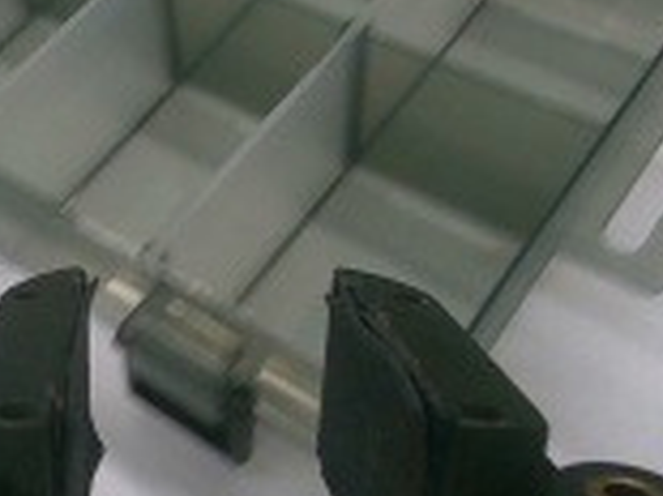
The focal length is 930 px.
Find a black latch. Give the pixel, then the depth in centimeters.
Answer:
(190, 386), 15.5 centimeters

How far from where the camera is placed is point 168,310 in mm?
148

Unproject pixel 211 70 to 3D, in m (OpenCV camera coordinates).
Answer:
(-0.028, -0.041, 0.216)

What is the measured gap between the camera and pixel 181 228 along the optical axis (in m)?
0.155

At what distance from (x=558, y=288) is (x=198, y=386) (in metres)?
0.082

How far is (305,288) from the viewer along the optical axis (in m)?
0.196

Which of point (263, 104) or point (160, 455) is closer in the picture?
point (160, 455)

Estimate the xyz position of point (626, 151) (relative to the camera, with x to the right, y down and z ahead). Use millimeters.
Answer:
(48, -16, 172)

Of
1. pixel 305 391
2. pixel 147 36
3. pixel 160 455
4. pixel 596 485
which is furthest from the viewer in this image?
pixel 147 36

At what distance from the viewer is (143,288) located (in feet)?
0.497

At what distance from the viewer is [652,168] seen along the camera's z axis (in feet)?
0.662

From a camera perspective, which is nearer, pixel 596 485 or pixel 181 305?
pixel 596 485

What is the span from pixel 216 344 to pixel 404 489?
7.2cm

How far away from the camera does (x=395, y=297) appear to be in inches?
3.85

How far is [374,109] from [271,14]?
28mm

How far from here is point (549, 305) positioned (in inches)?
7.78

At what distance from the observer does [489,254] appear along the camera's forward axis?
20.2 cm

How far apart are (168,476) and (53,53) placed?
86 millimetres
